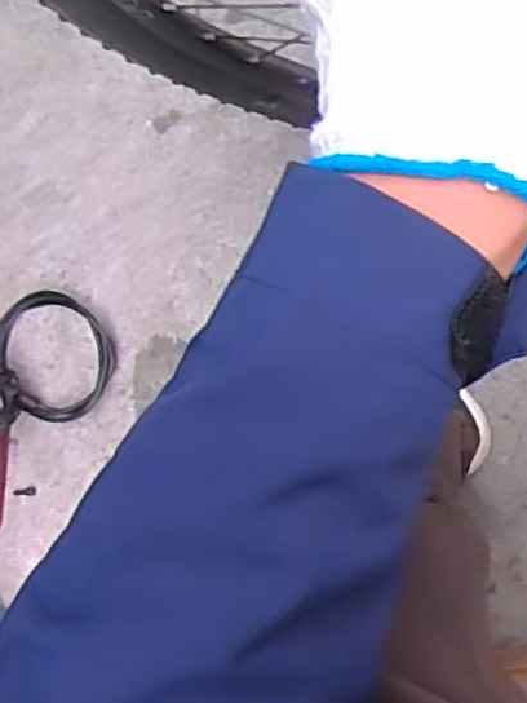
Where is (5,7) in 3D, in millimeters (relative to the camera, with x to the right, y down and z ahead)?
(-241, -331, 852)

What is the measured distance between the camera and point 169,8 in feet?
1.85

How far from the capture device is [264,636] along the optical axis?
0.595 ft

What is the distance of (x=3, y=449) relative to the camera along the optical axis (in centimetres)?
88.3

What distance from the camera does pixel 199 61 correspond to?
24.28 inches

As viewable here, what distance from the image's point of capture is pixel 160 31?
579mm

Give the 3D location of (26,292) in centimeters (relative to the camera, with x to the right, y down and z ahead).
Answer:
(-24.2, -5.6, 87.7)

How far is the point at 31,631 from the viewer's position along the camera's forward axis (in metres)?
0.21

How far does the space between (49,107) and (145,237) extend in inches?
6.37

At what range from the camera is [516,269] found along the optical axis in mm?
190

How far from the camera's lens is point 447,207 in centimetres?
17.4

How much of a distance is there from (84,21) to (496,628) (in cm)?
63.9

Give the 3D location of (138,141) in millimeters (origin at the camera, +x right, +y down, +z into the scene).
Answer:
(-115, -204, 821)

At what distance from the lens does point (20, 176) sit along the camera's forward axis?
0.86m
